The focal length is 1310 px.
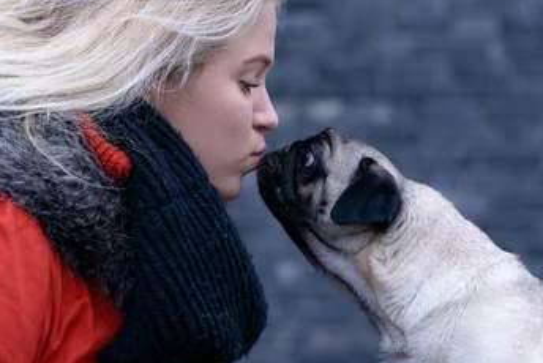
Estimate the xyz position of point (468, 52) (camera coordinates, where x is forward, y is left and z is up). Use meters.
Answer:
(5.41, -0.81, 0.53)

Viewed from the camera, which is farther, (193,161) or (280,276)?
(280,276)

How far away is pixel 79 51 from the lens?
2.46m

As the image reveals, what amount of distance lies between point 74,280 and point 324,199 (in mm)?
1072

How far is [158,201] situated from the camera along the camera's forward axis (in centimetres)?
240

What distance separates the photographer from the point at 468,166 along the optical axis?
5.42m

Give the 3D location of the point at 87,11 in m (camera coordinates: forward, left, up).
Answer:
(2.53, 0.35, 0.33)

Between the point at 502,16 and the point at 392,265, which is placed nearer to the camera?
the point at 392,265

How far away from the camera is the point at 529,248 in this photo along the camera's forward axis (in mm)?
5403

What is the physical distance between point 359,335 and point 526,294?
7.57 feet

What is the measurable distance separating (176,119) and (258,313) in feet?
1.38

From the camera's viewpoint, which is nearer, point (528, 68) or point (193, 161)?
point (193, 161)

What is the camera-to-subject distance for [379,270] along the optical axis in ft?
10.6

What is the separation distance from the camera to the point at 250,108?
104 inches

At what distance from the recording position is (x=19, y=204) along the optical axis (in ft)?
7.44

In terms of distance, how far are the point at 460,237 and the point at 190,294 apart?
3.62 ft

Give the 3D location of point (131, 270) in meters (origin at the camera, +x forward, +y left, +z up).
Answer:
(2.40, 0.26, -0.16)

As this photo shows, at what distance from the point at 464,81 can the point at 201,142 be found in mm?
2949

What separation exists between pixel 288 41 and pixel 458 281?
7.92 feet

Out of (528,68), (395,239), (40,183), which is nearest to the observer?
(40,183)

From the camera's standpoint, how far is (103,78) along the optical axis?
2.42m

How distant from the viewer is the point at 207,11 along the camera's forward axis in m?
2.54

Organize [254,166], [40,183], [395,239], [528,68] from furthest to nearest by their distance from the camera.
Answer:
[528,68] → [395,239] → [254,166] → [40,183]
